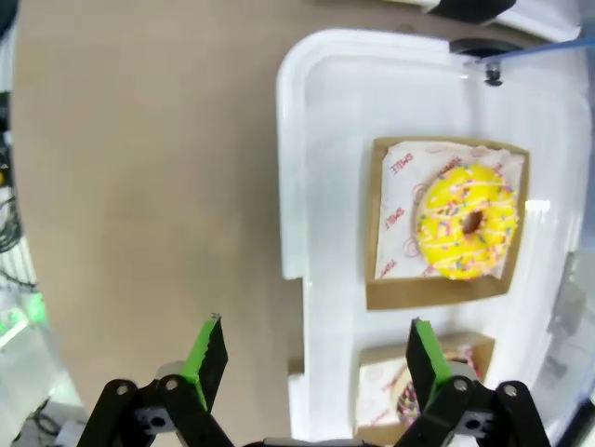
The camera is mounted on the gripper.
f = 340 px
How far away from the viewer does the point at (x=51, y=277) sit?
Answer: 26.5 cm
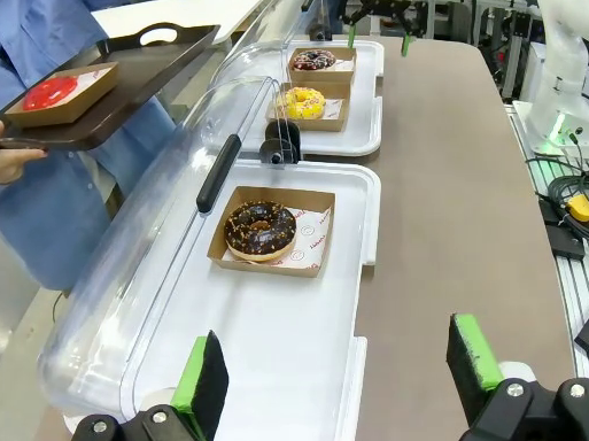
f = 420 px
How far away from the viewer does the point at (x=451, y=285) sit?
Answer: 52.3 cm
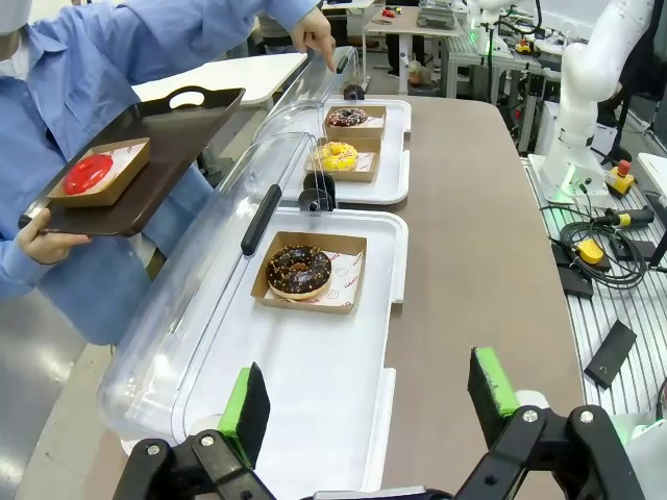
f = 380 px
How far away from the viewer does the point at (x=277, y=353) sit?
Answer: 46.1 cm
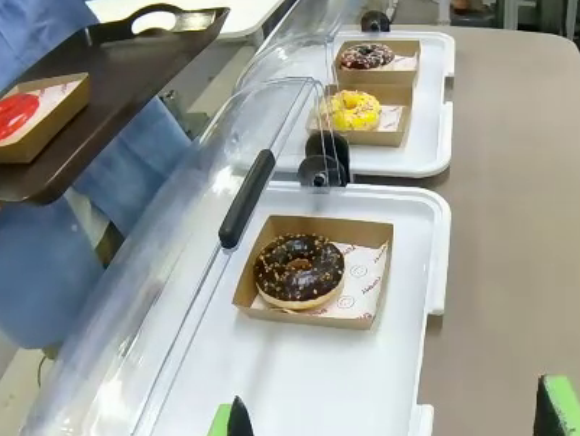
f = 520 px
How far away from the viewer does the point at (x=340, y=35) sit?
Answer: 99.1 cm
